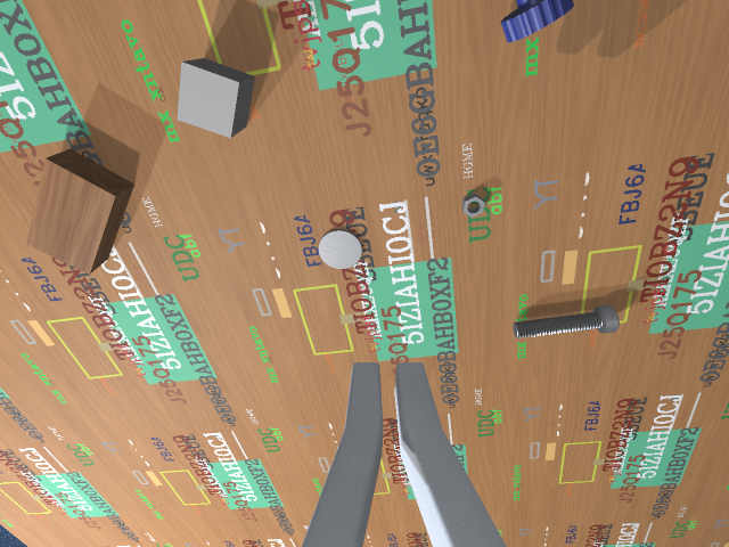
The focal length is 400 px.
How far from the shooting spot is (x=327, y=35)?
164 mm

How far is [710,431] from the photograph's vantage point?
0.281 metres

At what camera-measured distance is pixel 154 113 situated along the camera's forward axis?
18.4 cm

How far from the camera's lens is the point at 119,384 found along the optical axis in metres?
0.282

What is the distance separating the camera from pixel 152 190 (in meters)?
0.204

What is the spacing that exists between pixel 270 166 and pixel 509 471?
0.292m

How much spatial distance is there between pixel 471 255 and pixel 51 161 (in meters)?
0.208

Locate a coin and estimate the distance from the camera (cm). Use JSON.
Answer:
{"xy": [340, 248], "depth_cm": 21.5}

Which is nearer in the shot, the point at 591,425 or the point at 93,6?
the point at 93,6

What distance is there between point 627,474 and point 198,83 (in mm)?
390

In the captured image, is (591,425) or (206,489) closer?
(591,425)

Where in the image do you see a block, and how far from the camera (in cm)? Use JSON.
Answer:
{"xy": [214, 97], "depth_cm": 15.8}

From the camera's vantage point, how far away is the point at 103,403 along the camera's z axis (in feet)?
0.965

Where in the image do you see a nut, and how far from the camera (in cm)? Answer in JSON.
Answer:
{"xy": [476, 210], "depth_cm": 19.9}

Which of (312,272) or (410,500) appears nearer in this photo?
(312,272)

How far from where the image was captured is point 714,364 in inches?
9.78

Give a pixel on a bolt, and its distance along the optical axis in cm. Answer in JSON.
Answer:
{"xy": [571, 323], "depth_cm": 22.3}

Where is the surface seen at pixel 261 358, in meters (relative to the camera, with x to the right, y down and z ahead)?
(-0.068, 0.056, 0.263)

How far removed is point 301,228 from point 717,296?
23.5cm

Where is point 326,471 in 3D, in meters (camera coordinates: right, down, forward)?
(-0.031, 0.163, 0.327)

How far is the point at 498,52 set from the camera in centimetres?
16.5
